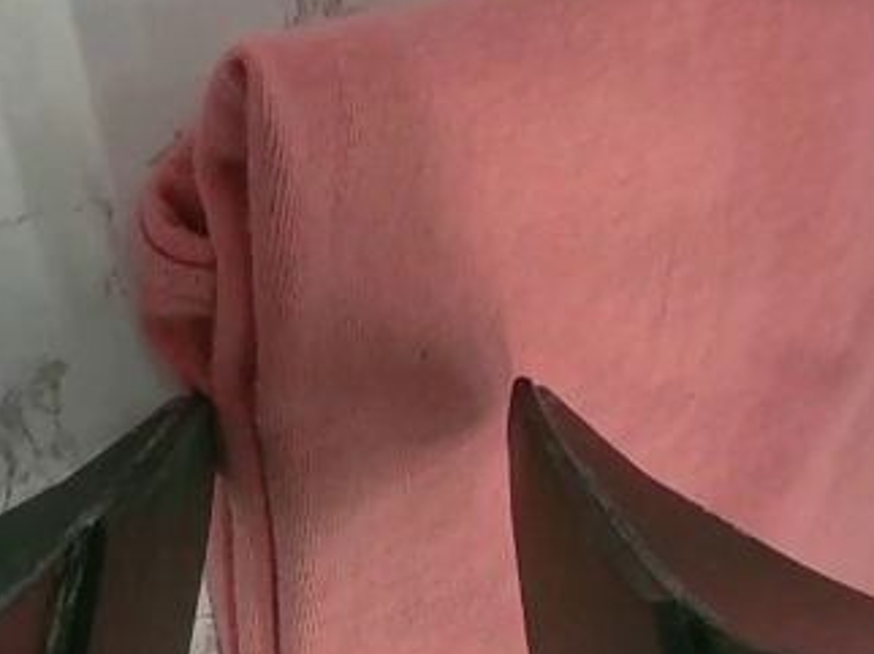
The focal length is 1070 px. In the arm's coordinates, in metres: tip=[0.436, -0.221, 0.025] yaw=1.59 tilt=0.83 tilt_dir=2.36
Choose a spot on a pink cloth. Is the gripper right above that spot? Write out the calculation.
Pink cloth: pixel (723, 194)
Spot straight below the gripper: (350, 414)
Error right in the image ≈ 0.072 m
Error up in the image ≈ 0.022 m
Image right, in the arm's axes = (cos(yaw), sin(yaw)) = (cos(1.59), sin(1.59)) = (-0.019, 1.000)
Image up, in the arm's axes = (-sin(yaw), cos(yaw)) = (-1.000, -0.019)
Move = error right * image right + error up * image up = 0.072 * (-0.019, 1.000) + 0.022 * (-1.000, -0.019) = (-0.023, 0.072) m
Goal = tip + move = (0.436, -0.221) + (-0.023, 0.072) = (0.413, -0.149) m
Length of the move = sqrt((-0.023)^2 + 0.072^2) = 0.076 m
Lined up (within 0.02 m)? 0.076 >= 0.02, so no
